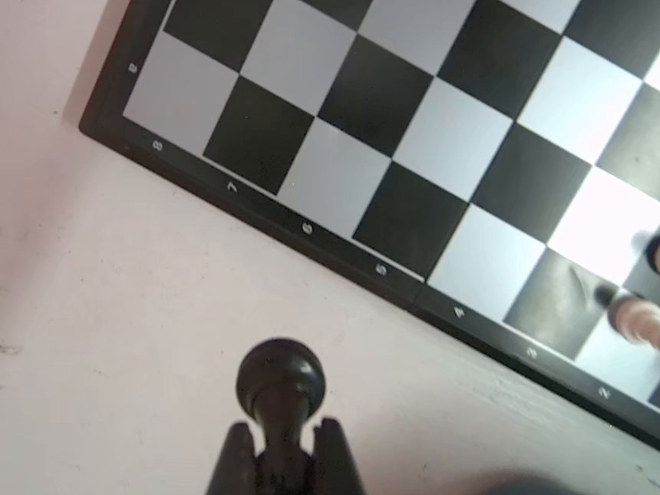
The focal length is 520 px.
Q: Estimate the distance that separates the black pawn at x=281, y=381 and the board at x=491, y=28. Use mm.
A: approx 140 mm
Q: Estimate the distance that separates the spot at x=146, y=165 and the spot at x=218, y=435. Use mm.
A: approx 117 mm
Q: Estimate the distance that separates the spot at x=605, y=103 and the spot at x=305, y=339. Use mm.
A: approx 142 mm
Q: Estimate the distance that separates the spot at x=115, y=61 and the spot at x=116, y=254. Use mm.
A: approx 77 mm
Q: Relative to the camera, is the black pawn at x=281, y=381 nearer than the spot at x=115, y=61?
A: Yes
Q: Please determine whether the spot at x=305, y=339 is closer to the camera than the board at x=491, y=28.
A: No
